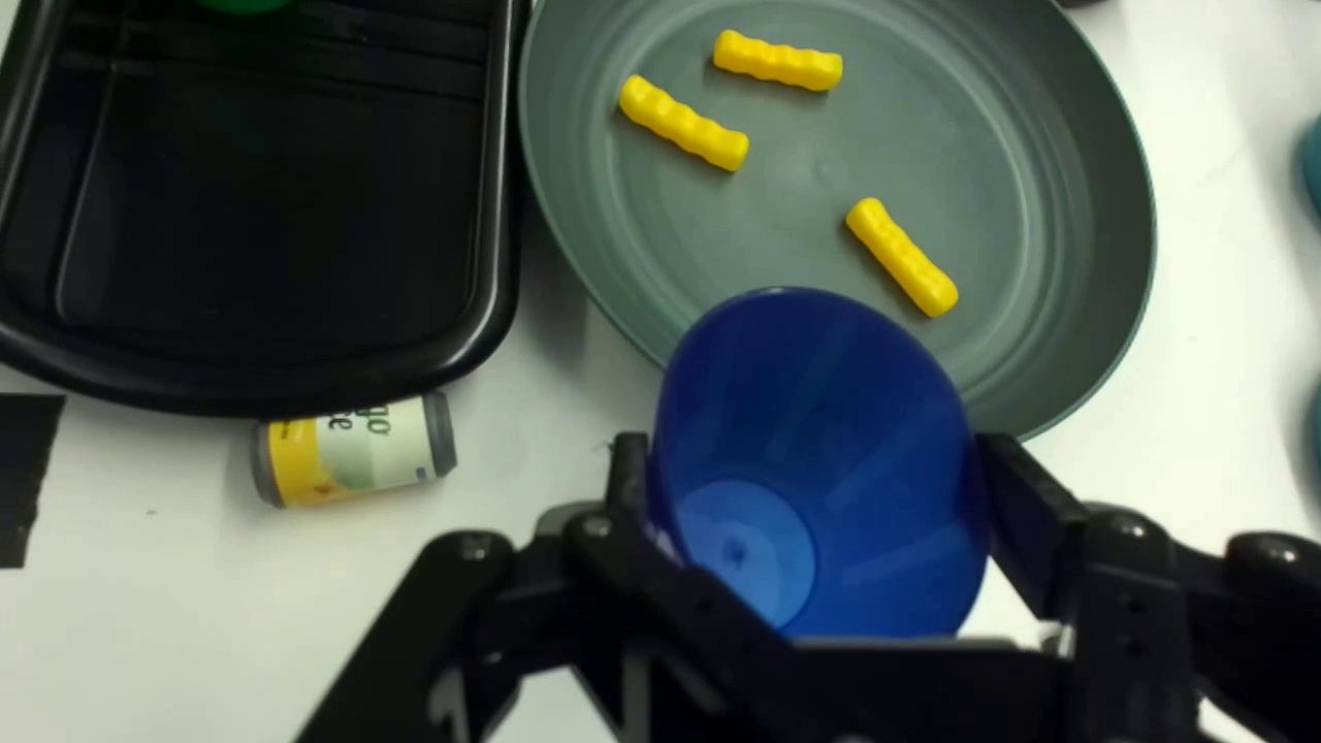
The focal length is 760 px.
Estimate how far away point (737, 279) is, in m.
0.283
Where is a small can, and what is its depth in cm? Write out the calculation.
Location: (356, 450)
Edges: (345, 412), (360, 494)
Size in pixels = sqrt((360 - 345)^2 + (494 - 412)^2) = 83 px
Real size: about 2.4 cm
Depth = focal length * real size / size in pixels = 760 * 2.4 / 83 = 22.0 cm
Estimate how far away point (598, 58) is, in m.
0.291
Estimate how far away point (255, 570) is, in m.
0.223
